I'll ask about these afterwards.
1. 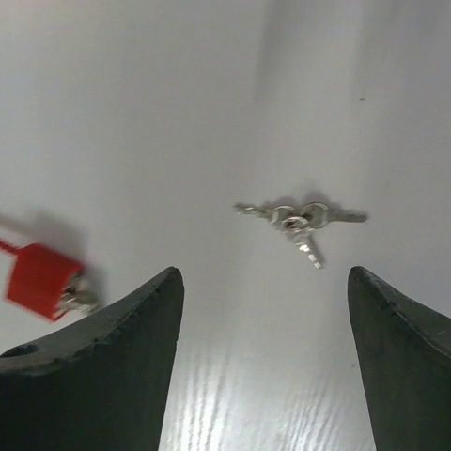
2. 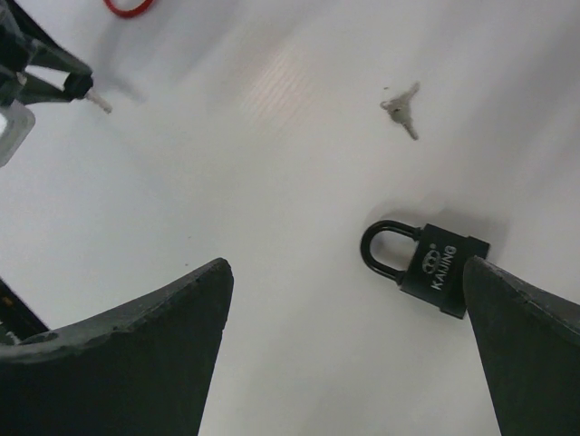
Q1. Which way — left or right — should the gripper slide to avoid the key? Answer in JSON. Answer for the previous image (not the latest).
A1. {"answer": "left"}

